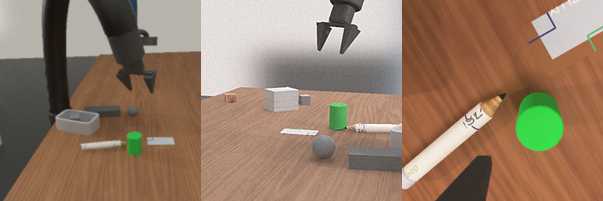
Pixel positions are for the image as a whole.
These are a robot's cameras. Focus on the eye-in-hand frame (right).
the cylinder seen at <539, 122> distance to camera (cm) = 22.5
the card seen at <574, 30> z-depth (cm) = 25.3
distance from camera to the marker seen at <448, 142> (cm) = 27.3
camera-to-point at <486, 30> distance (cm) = 26.3
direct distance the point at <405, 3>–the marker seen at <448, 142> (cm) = 13.1
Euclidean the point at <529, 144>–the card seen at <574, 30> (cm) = 11.2
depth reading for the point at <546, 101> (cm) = 23.7
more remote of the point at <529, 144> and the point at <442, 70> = point at <442, 70>
